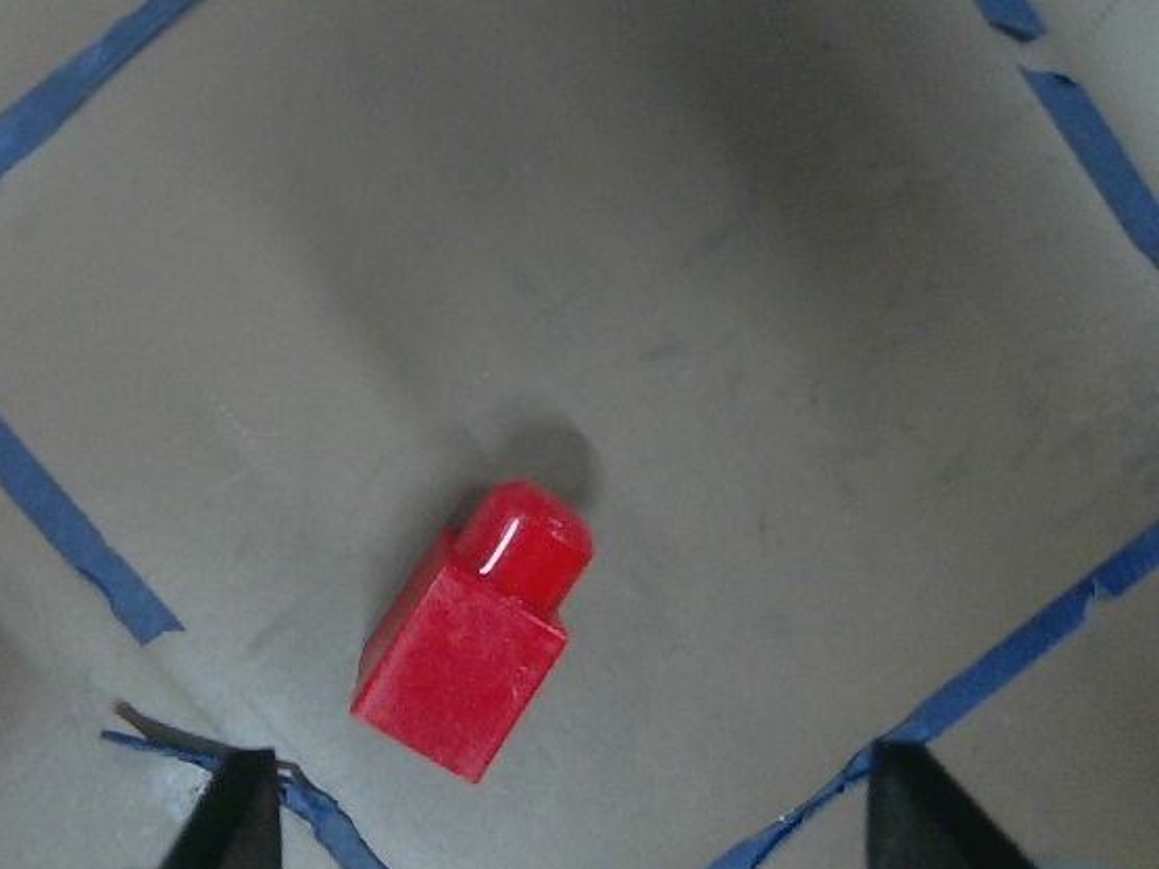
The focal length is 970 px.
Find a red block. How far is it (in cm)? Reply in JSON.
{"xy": [474, 644], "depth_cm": 19.6}
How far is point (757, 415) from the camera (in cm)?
22.7
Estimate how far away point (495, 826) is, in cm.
23.6
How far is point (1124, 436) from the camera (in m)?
0.234
